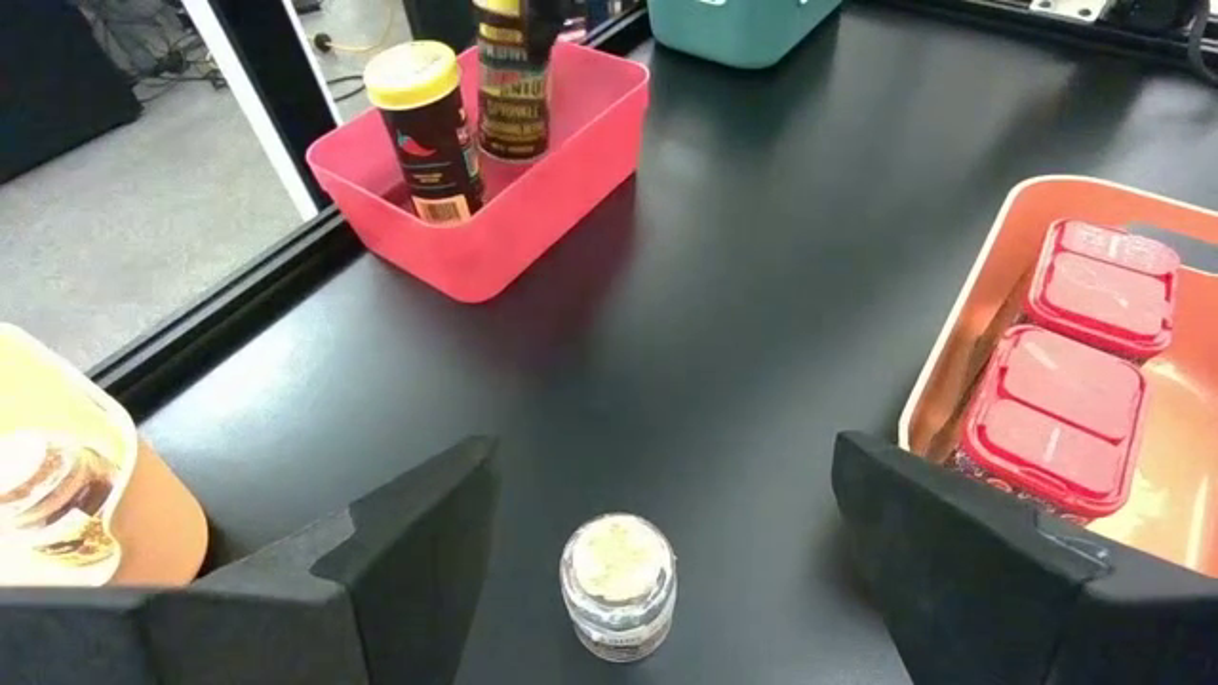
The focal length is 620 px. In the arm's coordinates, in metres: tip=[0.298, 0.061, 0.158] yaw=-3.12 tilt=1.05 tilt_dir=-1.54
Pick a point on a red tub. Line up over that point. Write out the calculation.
Red tub: pixel (471, 255)
Spot straight below the gripper: (648, 676)
Offset right in the image ≈ -0.089 m
Offset up in the image ≈ 0.190 m
Image right, in the arm's axes = (cos(yaw), sin(yaw)) = (cos(-3.12), sin(-3.12)) = (-1.000, -0.022)
Image up, in the arm's axes = (-sin(yaw), cos(yaw)) = (0.022, -1.000)
Move = offset right * image right + offset up * image up = -0.089 * (-1.000, -0.022) + 0.190 * (0.022, -1.000) = (0.093, -0.188) m
Goal = tip + move = (0.298, 0.061) + (0.093, -0.188) = (0.391, -0.127) m
Distance to move = sqrt(0.093^2 + (-0.188)^2) = 0.210 m
Lined up already (within 0.02 m)? 0.210 >= 0.02, so no
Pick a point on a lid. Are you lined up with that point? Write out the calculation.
Lid: pixel (412, 75)
Spot straight below the gripper: (648, 676)
Offset right in the image ≈ -0.115 m
Offset up in the image ≈ 0.249 m
Image right, in the arm's axes = (cos(yaw), sin(yaw)) = (cos(-3.12), sin(-3.12)) = (-1.000, -0.022)
Image up, in the arm's axes = (-sin(yaw), cos(yaw)) = (0.022, -1.000)
Move = offset right * image right + offset up * image up = -0.115 * (-1.000, -0.022) + 0.249 * (0.022, -1.000) = (0.120, -0.246) m
Goal = tip + move = (0.298, 0.061) + (0.120, -0.246) = (0.418, -0.185) m
Distance to move = sqrt(0.120^2 + (-0.246)^2) = 0.274 m
Lined up (within 0.02 m)? 0.274 >= 0.02, so no
